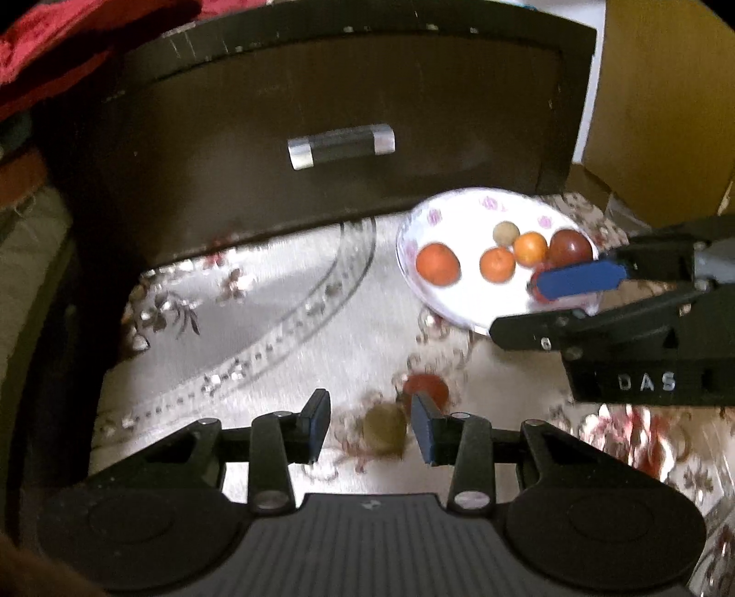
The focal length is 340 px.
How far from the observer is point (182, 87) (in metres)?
0.193

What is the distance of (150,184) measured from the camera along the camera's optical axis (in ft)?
0.814

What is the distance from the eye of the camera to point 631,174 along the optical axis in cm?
59.6

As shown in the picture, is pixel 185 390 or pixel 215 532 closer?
pixel 215 532

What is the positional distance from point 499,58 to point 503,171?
5.06 inches

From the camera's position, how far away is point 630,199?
2.054ft

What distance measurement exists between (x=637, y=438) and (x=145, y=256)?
47.0 cm

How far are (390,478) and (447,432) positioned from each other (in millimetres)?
107

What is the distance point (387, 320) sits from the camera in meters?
0.265

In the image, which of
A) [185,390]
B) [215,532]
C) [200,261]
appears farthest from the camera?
[200,261]

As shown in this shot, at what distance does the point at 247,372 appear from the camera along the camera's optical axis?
0.792 ft

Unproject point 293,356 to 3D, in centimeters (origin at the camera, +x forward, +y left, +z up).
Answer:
(24.8, 5.6, -2.9)

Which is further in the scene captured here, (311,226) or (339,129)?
(311,226)

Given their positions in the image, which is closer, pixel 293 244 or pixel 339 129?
pixel 339 129

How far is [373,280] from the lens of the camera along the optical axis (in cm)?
29.2

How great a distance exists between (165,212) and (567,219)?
38.4 centimetres

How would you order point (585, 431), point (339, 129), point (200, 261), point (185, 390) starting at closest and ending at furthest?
1. point (585, 431)
2. point (185, 390)
3. point (339, 129)
4. point (200, 261)

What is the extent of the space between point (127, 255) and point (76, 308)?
0.083 metres

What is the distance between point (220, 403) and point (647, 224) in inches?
35.64

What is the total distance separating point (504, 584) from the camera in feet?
0.120

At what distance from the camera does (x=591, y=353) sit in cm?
10.6

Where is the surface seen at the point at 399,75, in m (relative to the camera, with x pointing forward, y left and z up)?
(0.230, -0.025, 0.201)

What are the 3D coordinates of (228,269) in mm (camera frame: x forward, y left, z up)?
(307, 135, 46)
